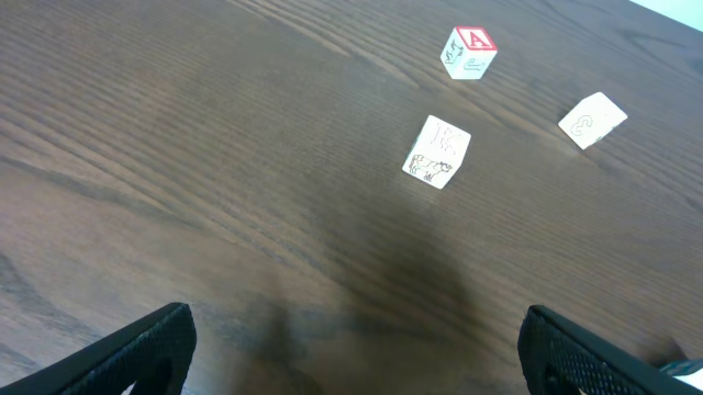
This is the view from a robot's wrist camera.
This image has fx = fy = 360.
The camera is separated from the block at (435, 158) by 9 in.
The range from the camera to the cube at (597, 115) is 11 in.
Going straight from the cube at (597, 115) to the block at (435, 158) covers 6 in.
